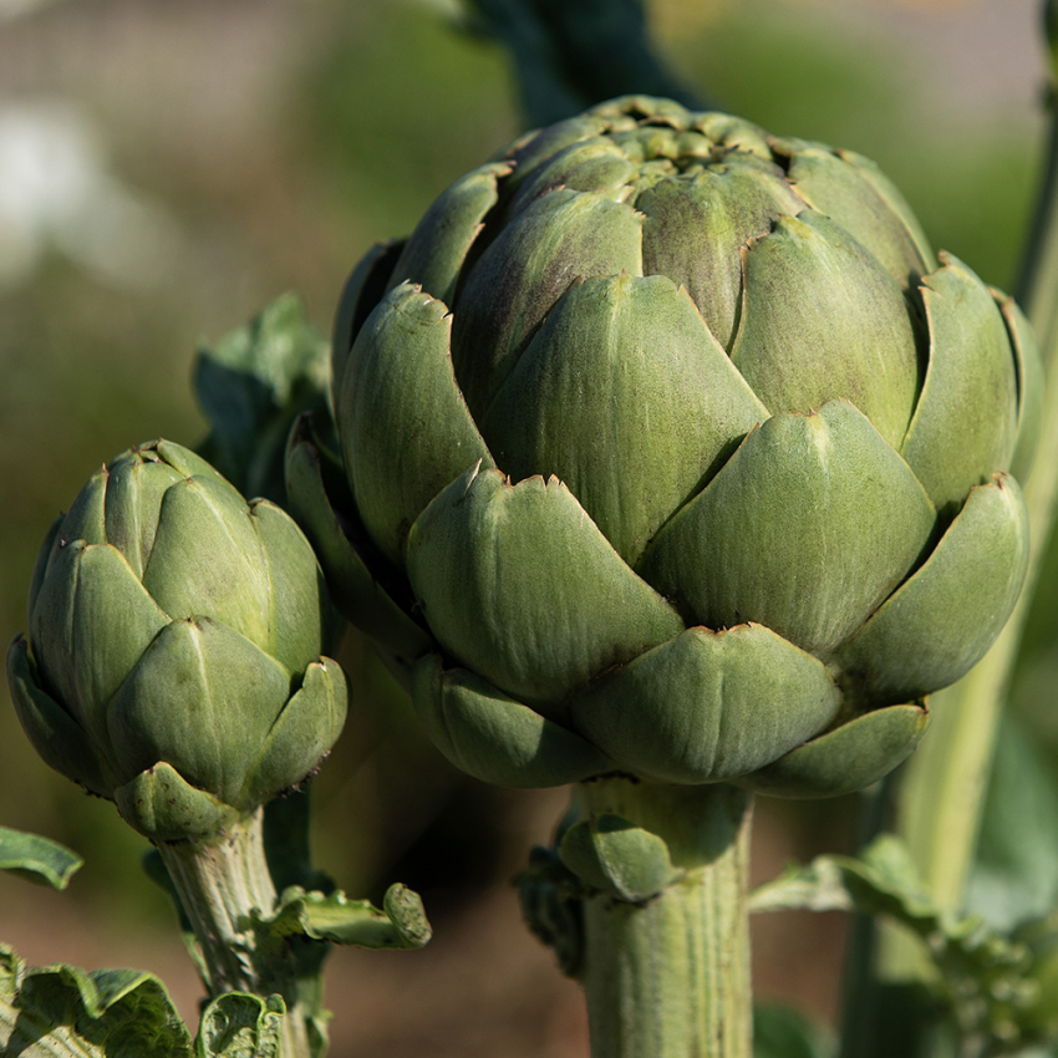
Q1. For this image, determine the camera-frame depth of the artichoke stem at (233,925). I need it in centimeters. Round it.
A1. 30 centimeters

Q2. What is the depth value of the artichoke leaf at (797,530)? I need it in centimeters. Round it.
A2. 28 centimeters

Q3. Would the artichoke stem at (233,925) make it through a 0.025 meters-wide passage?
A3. yes

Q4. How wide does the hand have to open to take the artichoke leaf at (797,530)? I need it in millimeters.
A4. 41 millimeters

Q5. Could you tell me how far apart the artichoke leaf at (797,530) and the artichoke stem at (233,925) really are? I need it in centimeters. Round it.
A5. 11 centimeters

